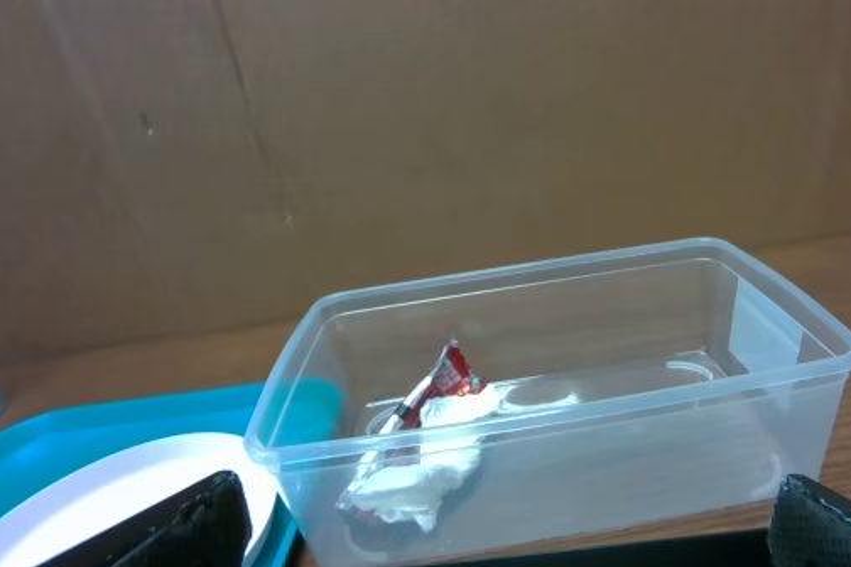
**With respect to the gripper, is the plate seen at (124, 483) located on the left or on the right? Reply in plain English.**
Easy: left.

